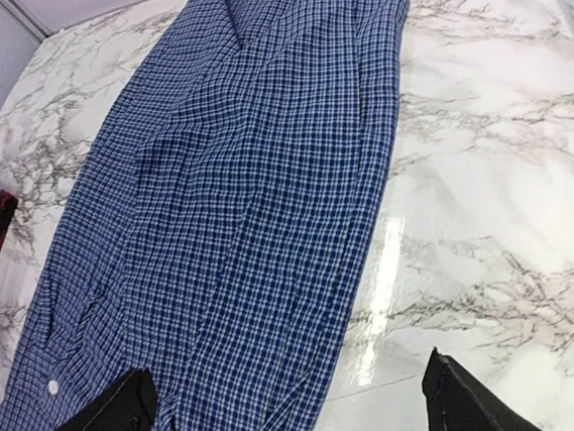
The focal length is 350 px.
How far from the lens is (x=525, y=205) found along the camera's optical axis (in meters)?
0.20

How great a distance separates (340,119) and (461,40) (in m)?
0.15

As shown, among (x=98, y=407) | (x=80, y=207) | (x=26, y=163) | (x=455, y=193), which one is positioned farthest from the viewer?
(x=26, y=163)

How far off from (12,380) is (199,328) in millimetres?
229

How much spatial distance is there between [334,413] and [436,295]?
96mm

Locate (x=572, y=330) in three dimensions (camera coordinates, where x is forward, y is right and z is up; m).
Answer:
(0.161, 0.182, -0.073)

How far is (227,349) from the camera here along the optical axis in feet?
0.69

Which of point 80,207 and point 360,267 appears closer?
point 360,267

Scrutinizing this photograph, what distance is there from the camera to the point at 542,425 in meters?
0.15

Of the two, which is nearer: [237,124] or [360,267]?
[360,267]

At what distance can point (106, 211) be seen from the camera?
0.28 m

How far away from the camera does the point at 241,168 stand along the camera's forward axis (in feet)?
0.81

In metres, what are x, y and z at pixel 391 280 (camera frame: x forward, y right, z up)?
(0.209, 0.066, -0.040)

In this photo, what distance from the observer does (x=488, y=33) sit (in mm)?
257

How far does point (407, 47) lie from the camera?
27.4 cm

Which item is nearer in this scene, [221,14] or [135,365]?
[135,365]

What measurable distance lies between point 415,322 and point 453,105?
6.51 inches

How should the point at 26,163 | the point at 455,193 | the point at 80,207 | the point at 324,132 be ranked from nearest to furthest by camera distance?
1. the point at 455,193
2. the point at 324,132
3. the point at 80,207
4. the point at 26,163

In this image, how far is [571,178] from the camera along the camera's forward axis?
19.3cm

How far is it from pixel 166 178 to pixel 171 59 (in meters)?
0.16

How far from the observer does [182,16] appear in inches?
13.66

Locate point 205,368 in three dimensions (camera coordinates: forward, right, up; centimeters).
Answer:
(20.7, -5.3, -10.0)

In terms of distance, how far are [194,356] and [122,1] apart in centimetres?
61.4
